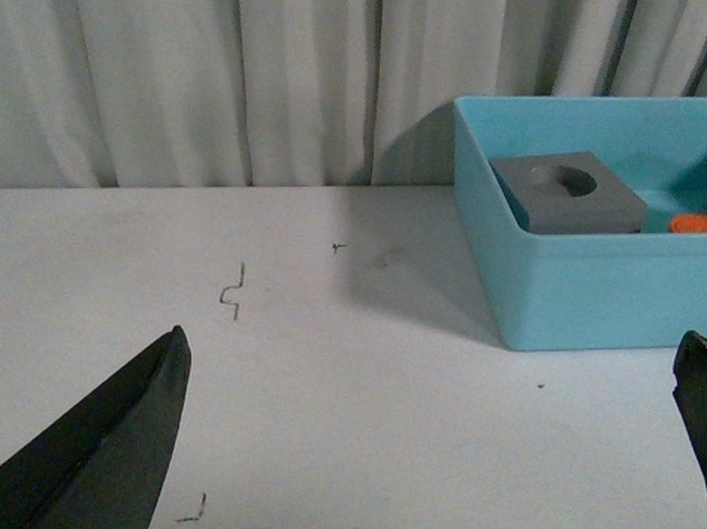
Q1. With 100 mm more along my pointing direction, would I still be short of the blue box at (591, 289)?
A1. Yes

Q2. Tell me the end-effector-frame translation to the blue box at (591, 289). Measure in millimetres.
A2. Right 136 mm, down 165 mm, forward 229 mm

